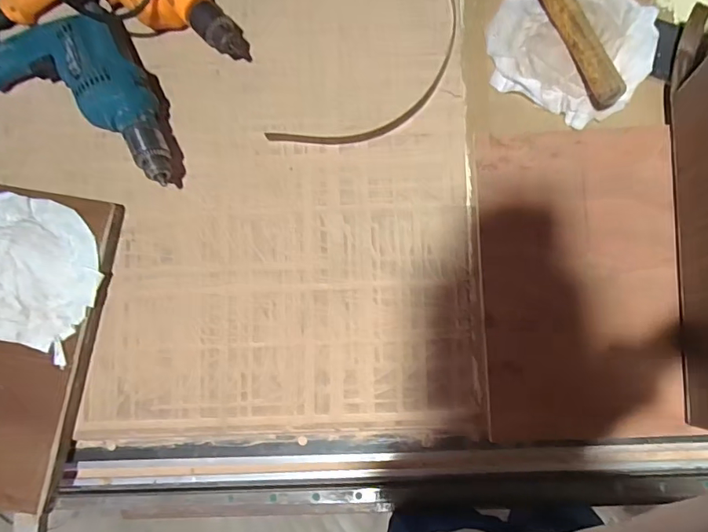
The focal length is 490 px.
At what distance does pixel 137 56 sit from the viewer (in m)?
0.692

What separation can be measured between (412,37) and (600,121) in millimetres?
261

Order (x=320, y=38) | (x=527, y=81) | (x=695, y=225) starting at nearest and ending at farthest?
(x=695, y=225)
(x=527, y=81)
(x=320, y=38)

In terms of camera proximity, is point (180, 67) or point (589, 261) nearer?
point (589, 261)

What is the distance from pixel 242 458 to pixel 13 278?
13.37 inches

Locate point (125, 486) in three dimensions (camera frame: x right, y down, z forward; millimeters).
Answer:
(-287, 284, 640)

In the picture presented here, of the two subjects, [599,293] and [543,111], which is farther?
[543,111]

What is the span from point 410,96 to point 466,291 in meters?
0.261

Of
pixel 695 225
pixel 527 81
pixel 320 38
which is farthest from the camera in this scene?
pixel 320 38

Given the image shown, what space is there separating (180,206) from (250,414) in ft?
0.895

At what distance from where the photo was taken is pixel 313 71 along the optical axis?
0.663m

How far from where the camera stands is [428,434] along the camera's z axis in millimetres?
566

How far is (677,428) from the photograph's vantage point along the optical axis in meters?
0.491

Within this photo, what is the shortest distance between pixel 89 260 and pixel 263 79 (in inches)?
12.12

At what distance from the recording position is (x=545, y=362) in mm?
536

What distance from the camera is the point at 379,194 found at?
0.628m

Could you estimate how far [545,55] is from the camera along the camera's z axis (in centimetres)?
60.9

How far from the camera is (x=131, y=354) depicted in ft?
2.034

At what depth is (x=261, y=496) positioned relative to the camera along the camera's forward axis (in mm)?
667

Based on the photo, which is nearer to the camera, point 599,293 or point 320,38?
point 599,293

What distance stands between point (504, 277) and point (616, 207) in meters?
0.153

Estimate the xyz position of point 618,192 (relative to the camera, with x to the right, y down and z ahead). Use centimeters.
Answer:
(30.8, -8.5, 54.4)

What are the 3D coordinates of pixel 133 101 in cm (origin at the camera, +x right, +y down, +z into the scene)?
(-24.8, -18.5, 63.0)
